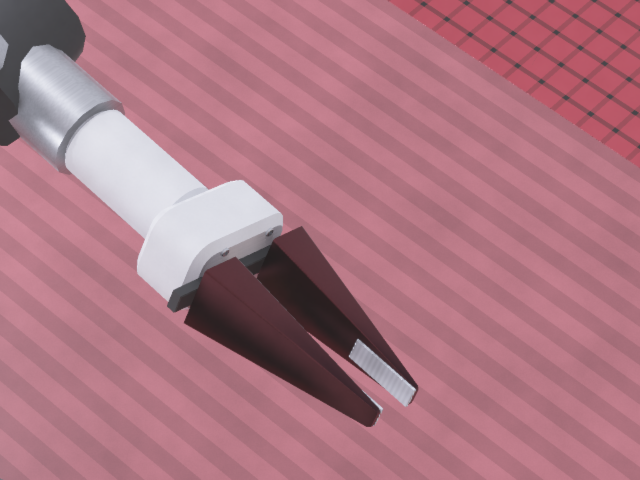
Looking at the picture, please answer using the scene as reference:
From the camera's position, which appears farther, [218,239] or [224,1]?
[224,1]

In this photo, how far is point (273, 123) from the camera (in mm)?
1499

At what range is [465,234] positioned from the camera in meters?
1.441

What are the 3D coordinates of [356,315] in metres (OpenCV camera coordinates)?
(0.018, 0.037, 1.056)

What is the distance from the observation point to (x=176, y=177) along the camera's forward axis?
107.6 centimetres

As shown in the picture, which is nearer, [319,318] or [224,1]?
[319,318]

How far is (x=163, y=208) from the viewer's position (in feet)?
3.502

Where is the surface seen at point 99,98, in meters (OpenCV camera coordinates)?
(-0.113, -0.073, 1.098)

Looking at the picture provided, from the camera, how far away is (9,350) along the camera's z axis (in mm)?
1380

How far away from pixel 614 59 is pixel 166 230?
1799 millimetres

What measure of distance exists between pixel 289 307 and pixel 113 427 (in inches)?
12.02

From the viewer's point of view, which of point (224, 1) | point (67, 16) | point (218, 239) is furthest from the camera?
point (224, 1)

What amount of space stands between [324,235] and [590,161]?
7.72 inches

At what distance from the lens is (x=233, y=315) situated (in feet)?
3.393

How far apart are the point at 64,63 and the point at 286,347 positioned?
0.204m

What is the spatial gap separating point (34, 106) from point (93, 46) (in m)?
0.450

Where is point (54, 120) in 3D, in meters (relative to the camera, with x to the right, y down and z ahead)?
(-0.136, -0.061, 1.092)

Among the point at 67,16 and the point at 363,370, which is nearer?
the point at 363,370

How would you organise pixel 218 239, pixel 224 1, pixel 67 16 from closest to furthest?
pixel 218 239
pixel 67 16
pixel 224 1

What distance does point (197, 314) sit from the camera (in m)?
1.045

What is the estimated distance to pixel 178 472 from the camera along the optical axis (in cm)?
132.6

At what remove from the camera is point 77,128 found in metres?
1.094
